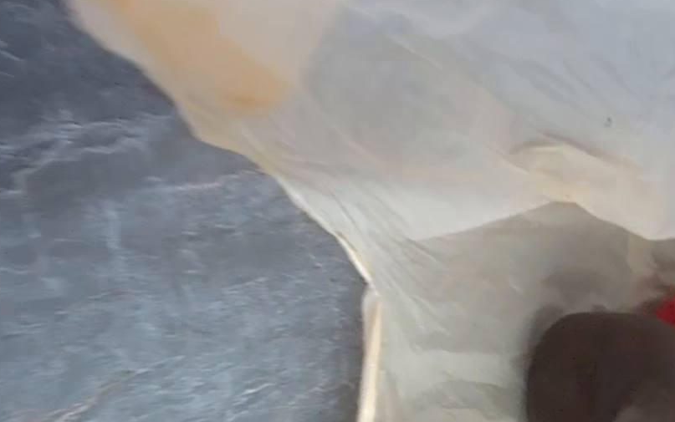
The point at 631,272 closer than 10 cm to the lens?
no
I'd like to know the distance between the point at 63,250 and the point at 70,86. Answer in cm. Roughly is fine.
4 cm
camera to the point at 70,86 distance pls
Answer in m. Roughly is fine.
0.17 m
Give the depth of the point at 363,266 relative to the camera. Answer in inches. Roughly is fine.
8 in
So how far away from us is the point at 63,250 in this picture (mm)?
173 mm
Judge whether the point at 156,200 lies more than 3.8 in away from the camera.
yes
